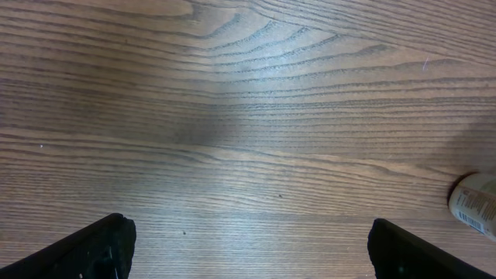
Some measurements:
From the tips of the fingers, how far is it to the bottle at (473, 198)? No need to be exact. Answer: 33 centimetres
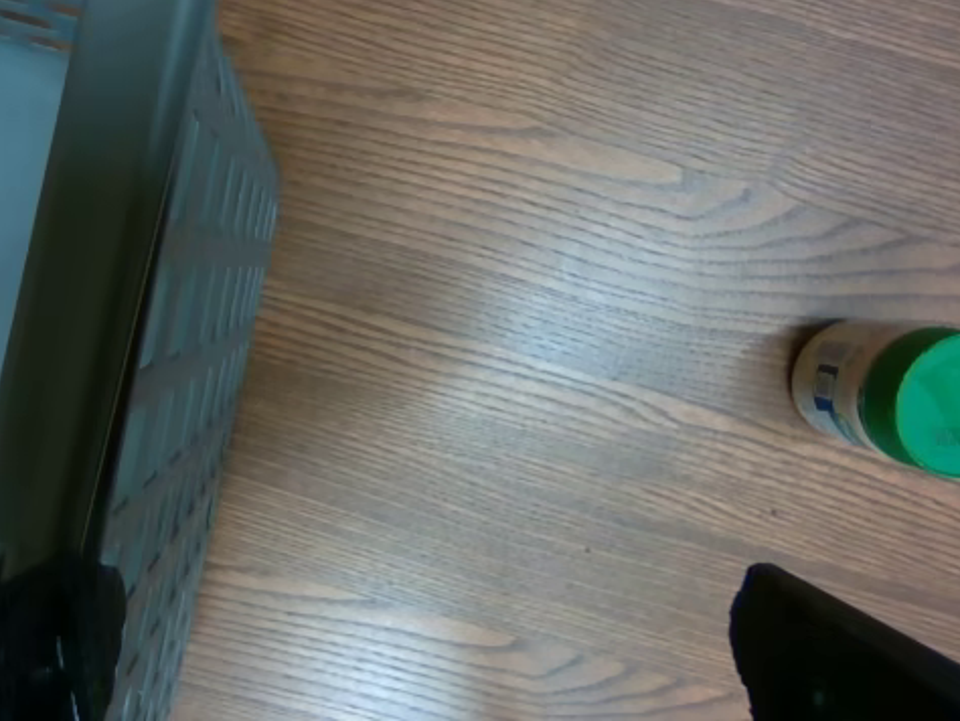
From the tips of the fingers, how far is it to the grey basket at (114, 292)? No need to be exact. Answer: 6 centimetres
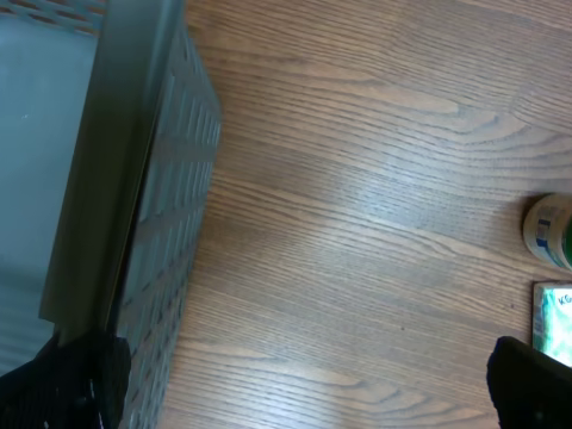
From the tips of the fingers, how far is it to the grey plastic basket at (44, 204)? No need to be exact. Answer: 36 centimetres
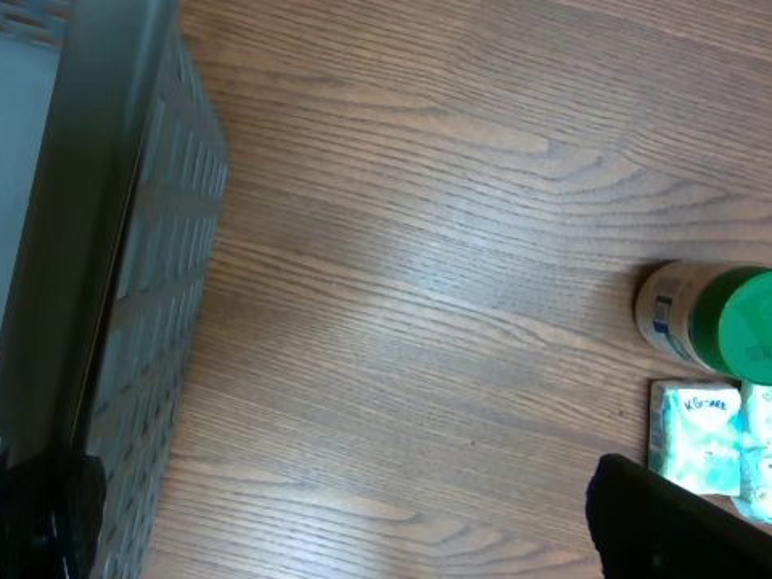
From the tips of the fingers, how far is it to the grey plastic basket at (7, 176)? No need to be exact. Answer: 36 centimetres
